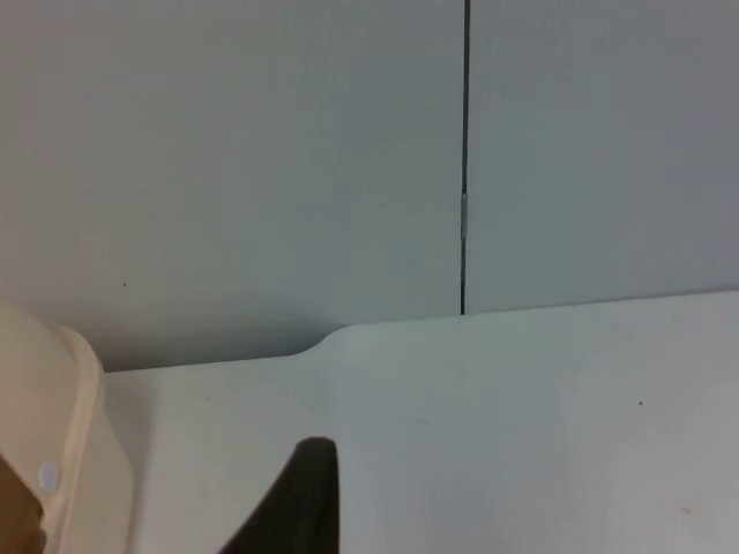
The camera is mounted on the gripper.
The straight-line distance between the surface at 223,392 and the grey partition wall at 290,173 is two hundred nineteen millimetres.
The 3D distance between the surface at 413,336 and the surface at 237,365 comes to one hundred sixty-five millimetres.
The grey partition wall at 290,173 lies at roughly five hundred eighteen millimetres from the camera.
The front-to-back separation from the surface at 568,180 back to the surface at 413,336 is one hundred fifteen millimetres.
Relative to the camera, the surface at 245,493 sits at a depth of five hundred fifty-four millimetres.
